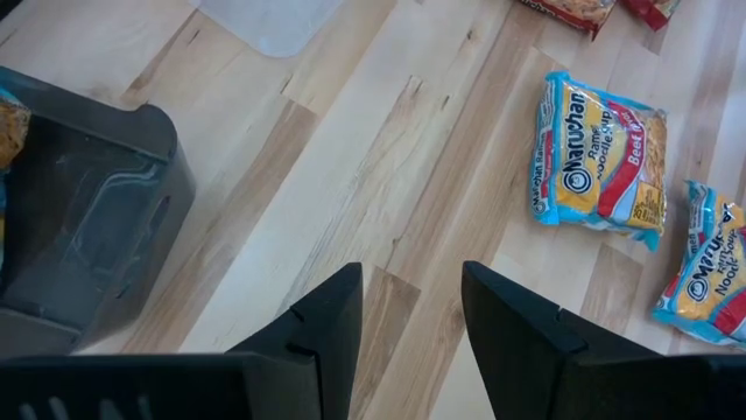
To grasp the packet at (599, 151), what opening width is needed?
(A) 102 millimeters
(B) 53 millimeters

A

